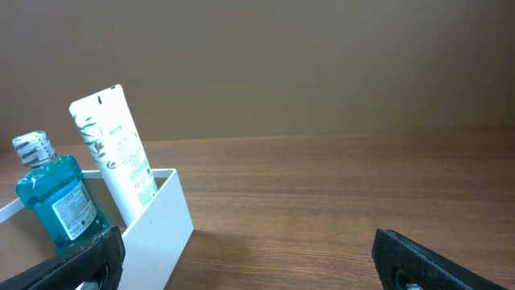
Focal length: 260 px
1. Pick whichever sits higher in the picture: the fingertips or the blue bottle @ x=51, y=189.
the blue bottle @ x=51, y=189
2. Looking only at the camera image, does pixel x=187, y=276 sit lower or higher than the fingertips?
lower
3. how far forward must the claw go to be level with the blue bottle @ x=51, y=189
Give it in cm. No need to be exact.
18 cm
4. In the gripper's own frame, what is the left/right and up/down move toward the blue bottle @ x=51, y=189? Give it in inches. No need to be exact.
left 9 in, then down 4 in
